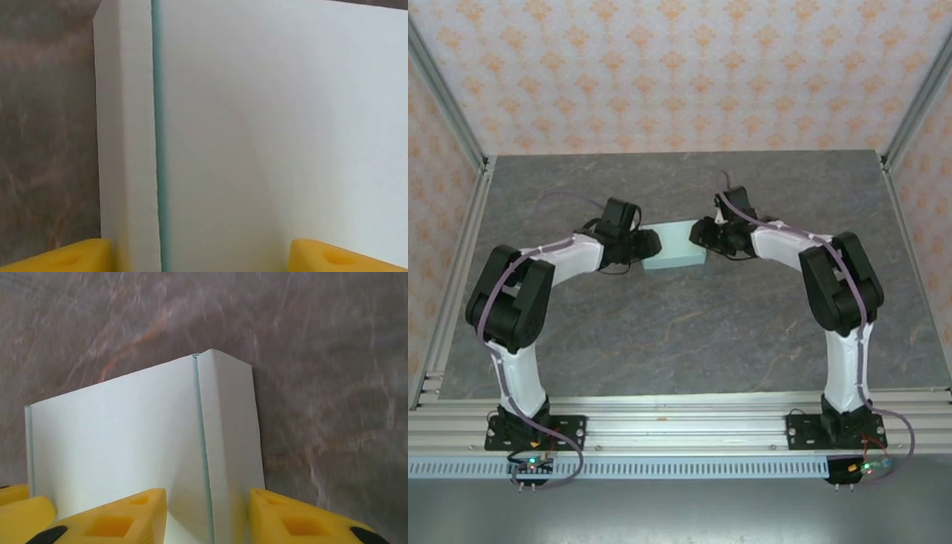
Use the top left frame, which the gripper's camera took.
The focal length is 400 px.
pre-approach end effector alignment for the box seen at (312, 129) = right 1.1 inches, then up 0.9 inches
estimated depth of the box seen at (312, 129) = 4.1 inches
